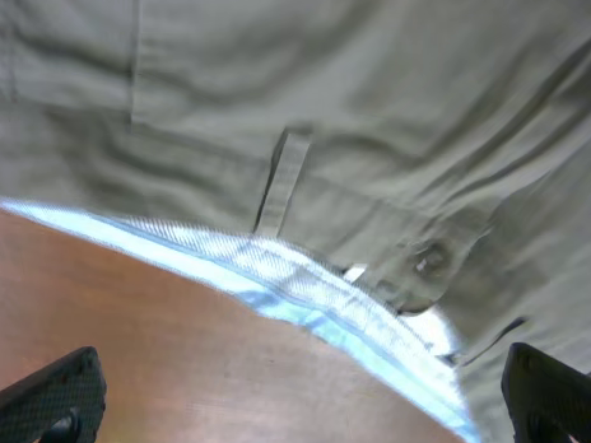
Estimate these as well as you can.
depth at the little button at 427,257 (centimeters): 22.4
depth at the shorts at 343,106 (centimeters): 17.7
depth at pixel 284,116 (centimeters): 17.5
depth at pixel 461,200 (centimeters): 21.0
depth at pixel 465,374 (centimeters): 27.8
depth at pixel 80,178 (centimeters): 17.5
